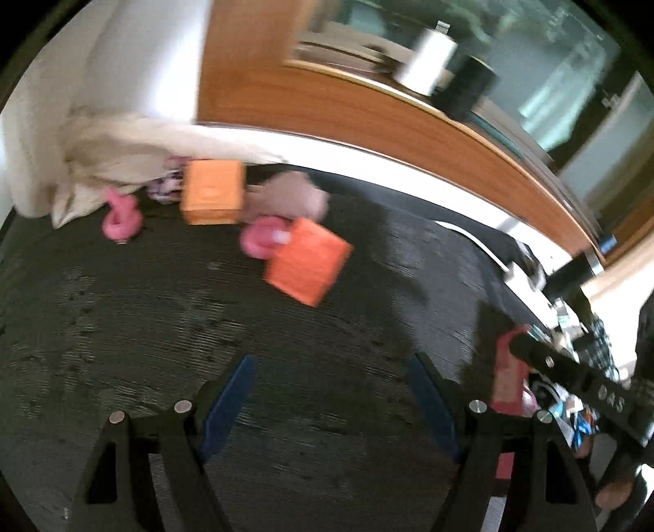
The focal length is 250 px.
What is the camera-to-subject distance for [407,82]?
244 millimetres

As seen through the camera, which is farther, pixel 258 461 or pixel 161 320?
pixel 161 320

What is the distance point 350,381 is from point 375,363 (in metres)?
0.033

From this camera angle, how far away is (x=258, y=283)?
238 millimetres

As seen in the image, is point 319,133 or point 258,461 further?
point 319,133

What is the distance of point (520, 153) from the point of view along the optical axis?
1.187 ft

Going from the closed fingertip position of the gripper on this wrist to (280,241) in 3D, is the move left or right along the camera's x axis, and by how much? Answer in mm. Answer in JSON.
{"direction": "left", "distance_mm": 40}

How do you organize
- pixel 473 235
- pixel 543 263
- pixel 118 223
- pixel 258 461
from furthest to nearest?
pixel 543 263 > pixel 473 235 > pixel 118 223 > pixel 258 461

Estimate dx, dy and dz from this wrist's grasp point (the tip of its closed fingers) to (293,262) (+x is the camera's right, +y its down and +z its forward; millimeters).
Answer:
(-30, -55, 72)

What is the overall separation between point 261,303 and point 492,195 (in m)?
0.472

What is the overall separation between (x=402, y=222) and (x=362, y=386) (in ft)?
0.778

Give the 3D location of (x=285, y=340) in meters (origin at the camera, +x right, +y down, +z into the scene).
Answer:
(-0.041, 0.048, 0.222)

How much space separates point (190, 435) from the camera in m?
0.060

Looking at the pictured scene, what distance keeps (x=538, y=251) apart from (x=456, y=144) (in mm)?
503

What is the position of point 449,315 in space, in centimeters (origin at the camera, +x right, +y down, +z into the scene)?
(15.5, 3.7, 30.3)

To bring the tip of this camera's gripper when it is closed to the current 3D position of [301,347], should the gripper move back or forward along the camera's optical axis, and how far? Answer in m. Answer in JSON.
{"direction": "forward", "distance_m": 0.094}

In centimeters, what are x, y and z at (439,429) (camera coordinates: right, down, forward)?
(3.9, 5.1, 7.4)

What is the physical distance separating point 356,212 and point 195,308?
23.2 centimetres

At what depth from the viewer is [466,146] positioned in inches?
12.21

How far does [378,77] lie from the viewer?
9.43 inches

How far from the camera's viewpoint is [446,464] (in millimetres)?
205

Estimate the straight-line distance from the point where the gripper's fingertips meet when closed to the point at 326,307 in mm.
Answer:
122

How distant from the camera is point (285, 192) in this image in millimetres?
229

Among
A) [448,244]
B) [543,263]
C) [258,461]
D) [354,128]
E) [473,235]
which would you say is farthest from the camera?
[543,263]

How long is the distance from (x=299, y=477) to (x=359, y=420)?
0.255 ft

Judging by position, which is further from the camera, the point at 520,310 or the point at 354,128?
the point at 520,310

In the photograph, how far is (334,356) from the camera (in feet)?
0.755
